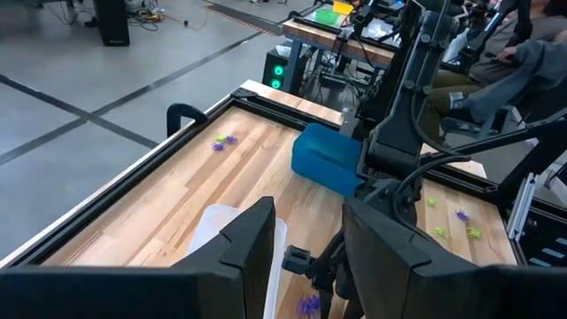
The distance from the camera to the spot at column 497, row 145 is 619 millimetres.
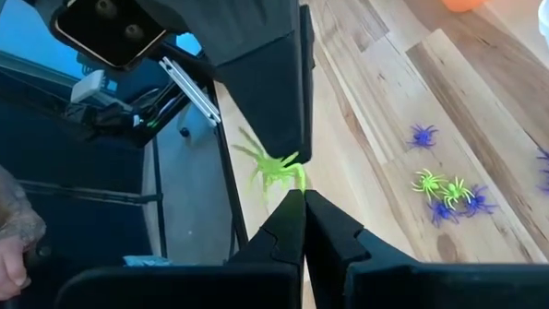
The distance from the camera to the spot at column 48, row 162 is 1925 millimetres.
